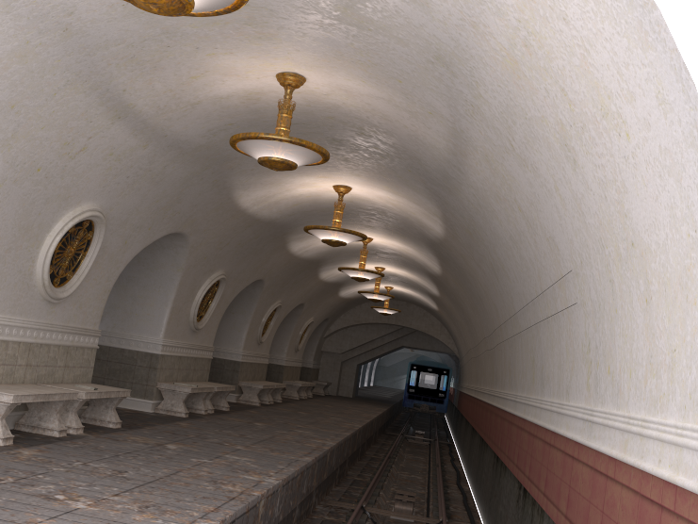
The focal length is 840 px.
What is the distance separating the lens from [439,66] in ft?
21.2

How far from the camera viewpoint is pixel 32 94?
23.5 ft

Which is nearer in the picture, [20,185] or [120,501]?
[120,501]

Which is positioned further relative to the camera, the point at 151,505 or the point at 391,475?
the point at 391,475

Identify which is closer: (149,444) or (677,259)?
(677,259)

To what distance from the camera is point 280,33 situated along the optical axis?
731 centimetres

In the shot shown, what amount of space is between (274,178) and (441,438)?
2279cm

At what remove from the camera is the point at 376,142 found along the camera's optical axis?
10043 millimetres

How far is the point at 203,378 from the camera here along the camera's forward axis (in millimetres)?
16645

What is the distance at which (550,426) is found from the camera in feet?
23.9

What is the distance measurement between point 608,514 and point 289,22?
14.9ft

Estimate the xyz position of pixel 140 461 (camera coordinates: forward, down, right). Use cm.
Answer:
(821, 200, -208)

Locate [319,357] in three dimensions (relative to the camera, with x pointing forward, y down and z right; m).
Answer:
(33.20, 3.81, -1.17)

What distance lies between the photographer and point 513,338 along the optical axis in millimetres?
11075

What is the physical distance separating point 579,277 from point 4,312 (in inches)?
231

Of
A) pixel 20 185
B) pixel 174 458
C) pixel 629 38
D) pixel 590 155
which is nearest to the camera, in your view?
pixel 629 38

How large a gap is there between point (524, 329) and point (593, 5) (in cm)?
641

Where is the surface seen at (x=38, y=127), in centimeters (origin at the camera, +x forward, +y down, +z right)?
(761, -124, -287)

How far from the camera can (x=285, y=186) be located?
13.0 meters

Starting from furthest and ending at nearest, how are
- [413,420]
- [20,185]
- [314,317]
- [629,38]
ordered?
[413,420]
[314,317]
[20,185]
[629,38]

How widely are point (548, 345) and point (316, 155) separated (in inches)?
112

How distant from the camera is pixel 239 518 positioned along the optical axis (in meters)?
6.64

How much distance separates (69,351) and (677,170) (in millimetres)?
8439
